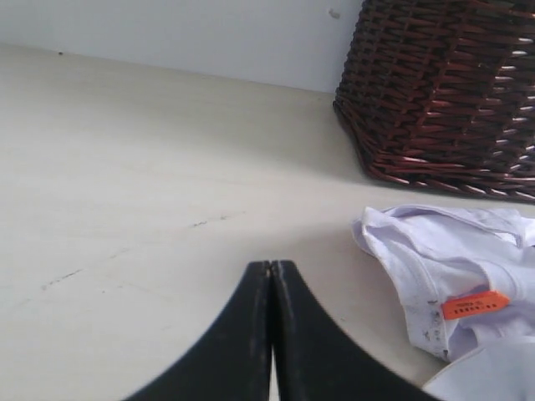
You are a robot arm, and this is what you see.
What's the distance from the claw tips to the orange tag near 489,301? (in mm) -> 229 millimeters.
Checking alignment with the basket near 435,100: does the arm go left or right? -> Right.
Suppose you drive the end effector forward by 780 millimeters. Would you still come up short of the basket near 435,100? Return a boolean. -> False
